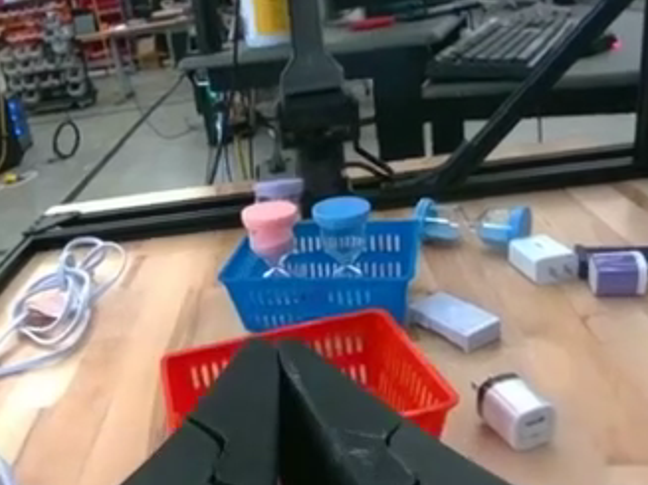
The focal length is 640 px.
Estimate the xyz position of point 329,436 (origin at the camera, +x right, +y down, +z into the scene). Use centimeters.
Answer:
(0.0, 2.2, 7.3)

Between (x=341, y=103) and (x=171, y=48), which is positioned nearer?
(x=341, y=103)

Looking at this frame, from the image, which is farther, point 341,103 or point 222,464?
point 341,103

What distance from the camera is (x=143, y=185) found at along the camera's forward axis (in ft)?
10.933

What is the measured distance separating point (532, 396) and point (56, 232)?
23.34 inches

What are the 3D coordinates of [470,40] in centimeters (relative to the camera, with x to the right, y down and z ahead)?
(24.3, -34.4, 115.0)

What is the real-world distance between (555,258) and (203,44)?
0.784 m

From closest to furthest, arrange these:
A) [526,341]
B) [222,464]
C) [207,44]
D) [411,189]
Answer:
[222,464], [526,341], [411,189], [207,44]

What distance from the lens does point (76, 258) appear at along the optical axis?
685 mm

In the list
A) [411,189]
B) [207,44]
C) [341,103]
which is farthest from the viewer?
[207,44]

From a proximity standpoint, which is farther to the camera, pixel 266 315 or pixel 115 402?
pixel 266 315

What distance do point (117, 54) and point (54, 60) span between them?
496 mm

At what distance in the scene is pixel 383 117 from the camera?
41.54 inches

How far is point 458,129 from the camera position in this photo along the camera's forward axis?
1035 mm

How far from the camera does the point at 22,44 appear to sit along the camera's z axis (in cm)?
458.3

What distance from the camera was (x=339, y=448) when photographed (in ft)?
0.230

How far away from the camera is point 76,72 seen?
4.785 meters

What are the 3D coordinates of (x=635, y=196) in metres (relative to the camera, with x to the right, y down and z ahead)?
(0.312, -0.046, 0.712)

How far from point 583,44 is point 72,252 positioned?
0.594 m

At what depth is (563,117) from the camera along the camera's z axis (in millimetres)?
965

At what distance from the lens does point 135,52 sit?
4.991 m

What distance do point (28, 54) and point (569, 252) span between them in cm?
495.6

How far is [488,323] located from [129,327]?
11.80 inches
